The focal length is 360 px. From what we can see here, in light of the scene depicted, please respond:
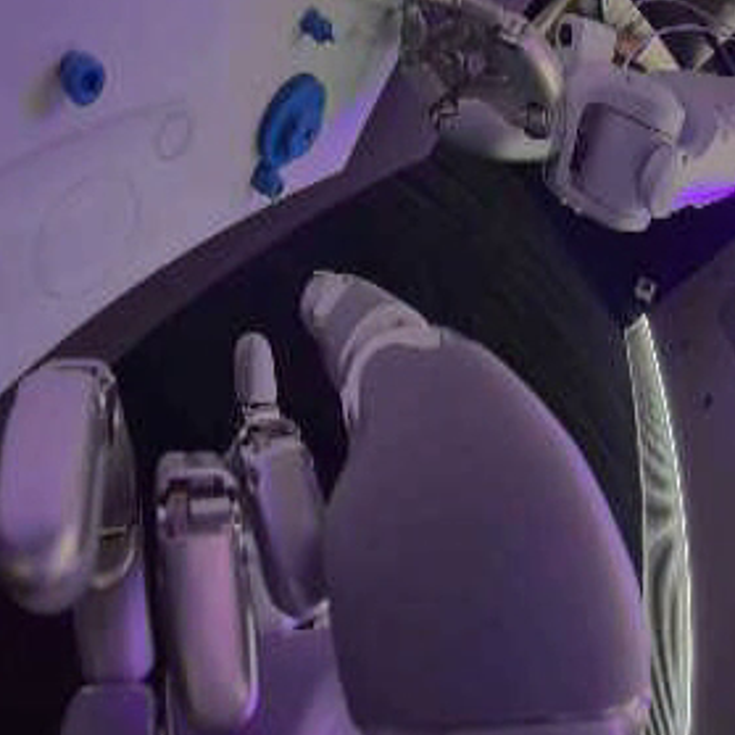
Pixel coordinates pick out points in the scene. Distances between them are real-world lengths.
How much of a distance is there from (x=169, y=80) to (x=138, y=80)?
0.018m

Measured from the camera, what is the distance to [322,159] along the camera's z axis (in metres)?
0.345

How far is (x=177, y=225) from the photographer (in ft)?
0.693

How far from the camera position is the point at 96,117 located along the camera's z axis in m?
0.109

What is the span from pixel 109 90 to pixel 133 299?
0.148 meters

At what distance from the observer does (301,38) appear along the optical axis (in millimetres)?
187

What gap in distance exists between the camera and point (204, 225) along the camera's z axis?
0.781 ft

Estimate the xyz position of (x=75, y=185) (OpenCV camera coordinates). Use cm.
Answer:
(-12.9, -7.0, 12.0)

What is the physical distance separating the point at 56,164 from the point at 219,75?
91mm

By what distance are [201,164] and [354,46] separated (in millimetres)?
143

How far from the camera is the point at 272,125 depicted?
215mm

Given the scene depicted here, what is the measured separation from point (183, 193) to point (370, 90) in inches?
8.58

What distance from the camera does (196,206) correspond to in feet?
0.709

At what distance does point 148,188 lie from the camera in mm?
166

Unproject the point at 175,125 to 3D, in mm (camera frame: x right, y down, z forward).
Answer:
(-97, -104, 154)

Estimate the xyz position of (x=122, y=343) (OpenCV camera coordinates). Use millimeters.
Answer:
(-192, -19, 240)

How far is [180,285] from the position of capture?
0.277 m

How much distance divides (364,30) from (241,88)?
12.0 cm
